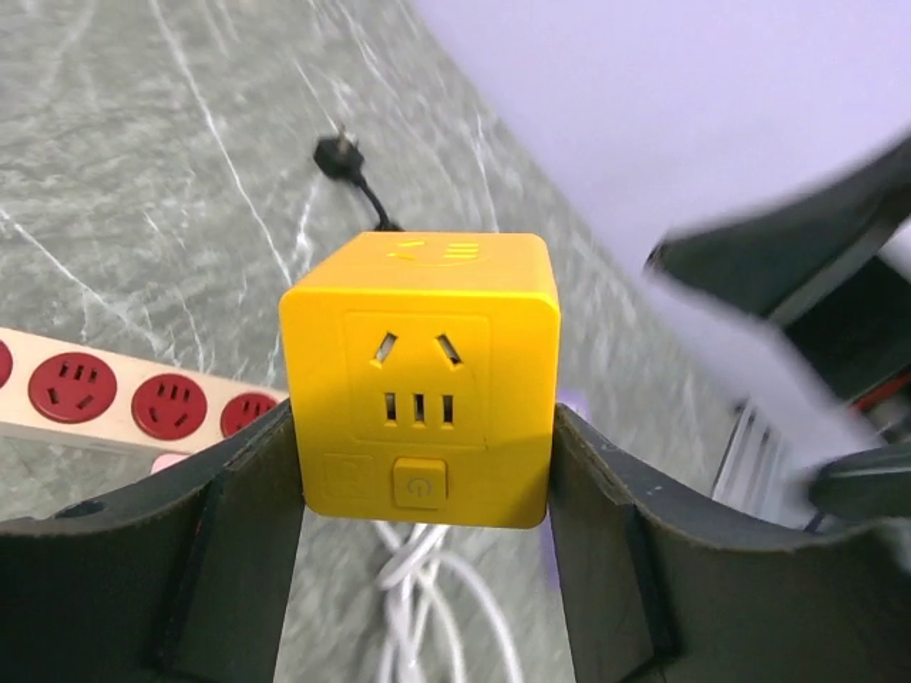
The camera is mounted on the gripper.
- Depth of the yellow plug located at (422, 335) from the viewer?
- roughly 11.3 cm
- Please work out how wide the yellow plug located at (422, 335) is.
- roughly 5.7 cm
